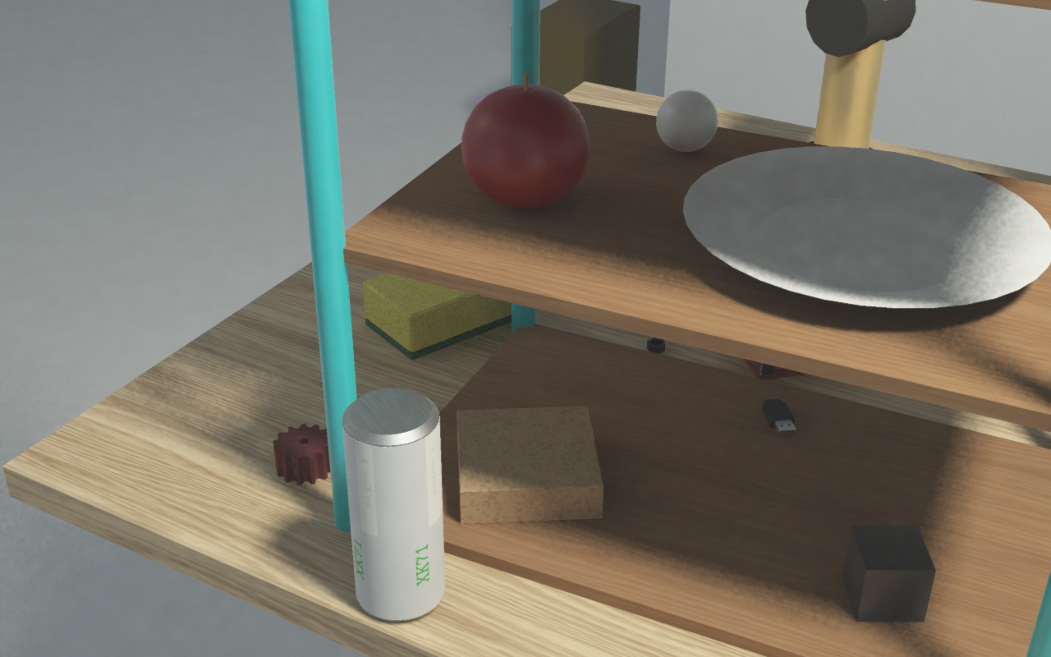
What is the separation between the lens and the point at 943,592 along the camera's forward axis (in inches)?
30.11

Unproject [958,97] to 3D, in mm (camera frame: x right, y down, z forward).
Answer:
(699, -373, 2082)

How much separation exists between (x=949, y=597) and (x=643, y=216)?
0.947 feet

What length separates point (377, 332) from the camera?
1.03 m

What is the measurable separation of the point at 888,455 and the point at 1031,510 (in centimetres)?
9.8

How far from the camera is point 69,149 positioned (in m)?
3.57

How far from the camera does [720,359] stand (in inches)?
39.42

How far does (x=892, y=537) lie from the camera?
747mm

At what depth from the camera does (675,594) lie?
76.2 centimetres

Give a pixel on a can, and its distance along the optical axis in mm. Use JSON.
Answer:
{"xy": [395, 503], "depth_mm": 703}

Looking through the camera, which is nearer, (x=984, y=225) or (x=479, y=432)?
(x=984, y=225)

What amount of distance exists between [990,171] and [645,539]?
706mm

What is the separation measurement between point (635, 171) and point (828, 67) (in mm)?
460

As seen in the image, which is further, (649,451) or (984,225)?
(649,451)

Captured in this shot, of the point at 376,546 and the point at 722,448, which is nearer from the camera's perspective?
the point at 376,546

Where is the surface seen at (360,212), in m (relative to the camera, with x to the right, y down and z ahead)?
(-0.416, -0.292, 3.239)

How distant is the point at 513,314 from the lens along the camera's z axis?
3.352 feet

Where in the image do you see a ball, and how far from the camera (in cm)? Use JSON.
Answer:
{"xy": [686, 121], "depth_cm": 81.6}

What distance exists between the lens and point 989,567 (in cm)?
78.4
